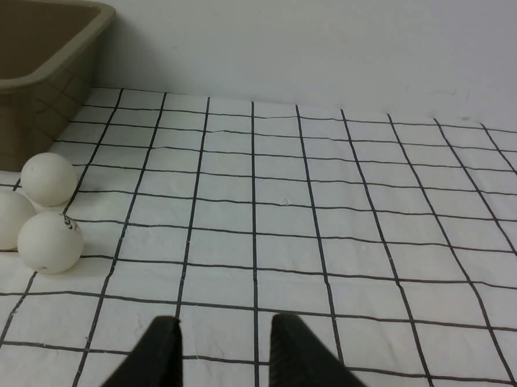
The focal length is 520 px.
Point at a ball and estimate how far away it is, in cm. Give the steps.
Location: (50, 235)
Opposite edges: (18, 243), (83, 243)
Apparent span = 83 − 18 = 65 px
Actual span ≈ 3.9 cm
Depth = focal length × actual span ÷ apparent span = 520 × 3.9 ÷ 65 = 31.2 cm
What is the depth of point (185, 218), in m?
0.401
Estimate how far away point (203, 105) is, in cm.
56.8
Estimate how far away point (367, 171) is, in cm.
47.3
